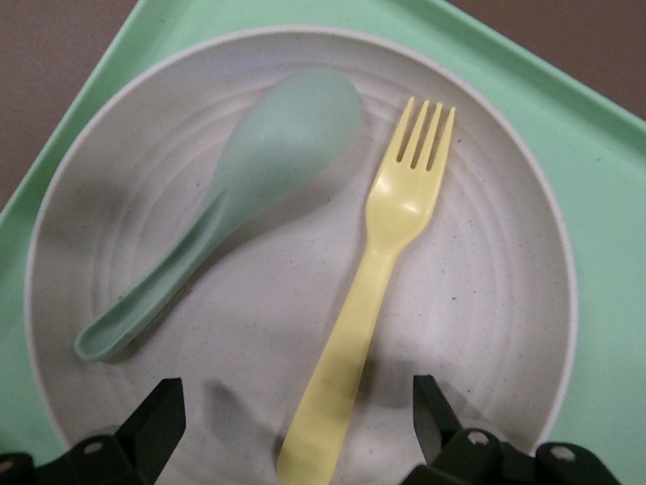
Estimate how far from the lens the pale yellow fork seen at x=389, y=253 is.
15.2 centimetres.
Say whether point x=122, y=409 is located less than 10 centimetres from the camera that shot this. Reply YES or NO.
NO.
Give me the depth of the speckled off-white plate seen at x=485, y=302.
15.4 centimetres.
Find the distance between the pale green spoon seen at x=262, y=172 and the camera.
14.3 centimetres.
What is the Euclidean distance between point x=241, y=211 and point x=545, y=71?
12.9 centimetres.
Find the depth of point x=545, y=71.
15.0 centimetres.
